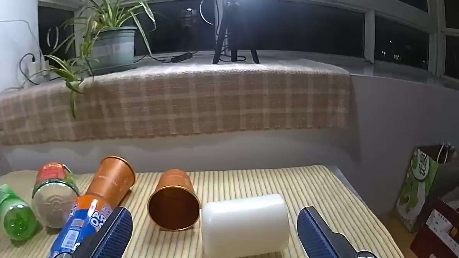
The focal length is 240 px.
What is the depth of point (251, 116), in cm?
46.9
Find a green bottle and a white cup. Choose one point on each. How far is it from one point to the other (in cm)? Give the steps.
Green bottle: at (19, 221), depth ~ 25.4 cm
White cup: at (242, 226), depth ~ 23.9 cm
Offset in the image plane ~ 32.7 cm
Depth offset = 25.4 - 23.9 = 1.5 cm
Straight-line distance = sqrt(offset in the image plane**2 + depth offset**2) = sqrt(32.7**2 + 1.5**2) = 32.7 cm
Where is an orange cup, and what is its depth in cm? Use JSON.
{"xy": [115, 176], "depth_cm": 34.8}
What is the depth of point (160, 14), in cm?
104.2
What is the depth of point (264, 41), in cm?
111.9
